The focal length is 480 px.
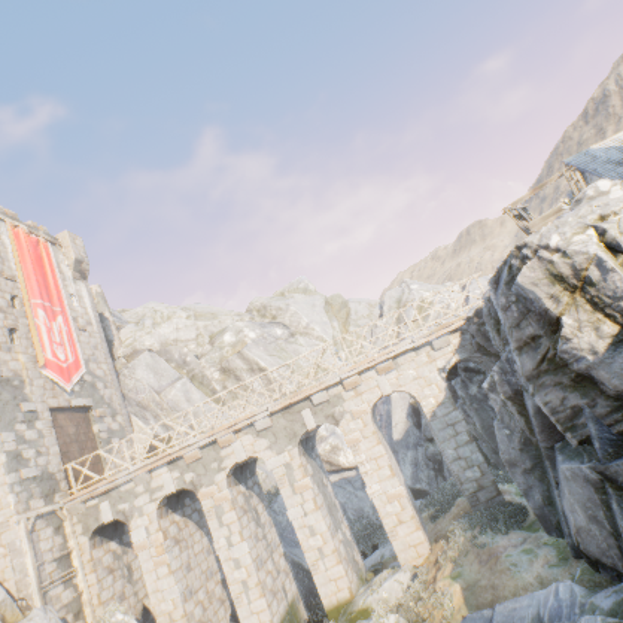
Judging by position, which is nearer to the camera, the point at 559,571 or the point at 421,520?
the point at 559,571

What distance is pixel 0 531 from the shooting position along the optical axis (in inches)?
671

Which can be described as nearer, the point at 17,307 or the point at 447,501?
the point at 447,501

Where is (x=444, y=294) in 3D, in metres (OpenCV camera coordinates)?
(11.07, -1.62, 40.23)

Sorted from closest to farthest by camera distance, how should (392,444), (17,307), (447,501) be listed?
(447,501) → (17,307) → (392,444)

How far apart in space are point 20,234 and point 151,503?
14.9 m

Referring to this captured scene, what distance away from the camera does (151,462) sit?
62.0 ft

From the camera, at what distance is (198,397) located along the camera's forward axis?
1291 inches

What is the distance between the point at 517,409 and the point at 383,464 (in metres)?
5.87

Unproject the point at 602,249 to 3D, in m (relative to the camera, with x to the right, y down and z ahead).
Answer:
(5.33, -1.18, 8.86)

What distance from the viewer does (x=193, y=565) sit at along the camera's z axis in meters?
19.8

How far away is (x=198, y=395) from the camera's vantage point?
32866mm

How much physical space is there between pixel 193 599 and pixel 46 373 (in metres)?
11.3

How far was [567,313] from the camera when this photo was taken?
31.4 ft

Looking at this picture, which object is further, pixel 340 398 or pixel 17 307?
pixel 17 307

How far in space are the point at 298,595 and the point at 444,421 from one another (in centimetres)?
1003

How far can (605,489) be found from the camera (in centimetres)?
991

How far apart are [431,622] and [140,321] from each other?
29825 millimetres

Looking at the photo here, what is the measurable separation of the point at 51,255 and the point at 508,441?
24054 millimetres

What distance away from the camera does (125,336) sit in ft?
115

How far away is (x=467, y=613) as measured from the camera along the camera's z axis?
41.4ft

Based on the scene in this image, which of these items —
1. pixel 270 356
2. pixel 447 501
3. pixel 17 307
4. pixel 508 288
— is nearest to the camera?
pixel 508 288

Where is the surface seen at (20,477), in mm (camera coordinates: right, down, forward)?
(-10812, 6061, 17854)
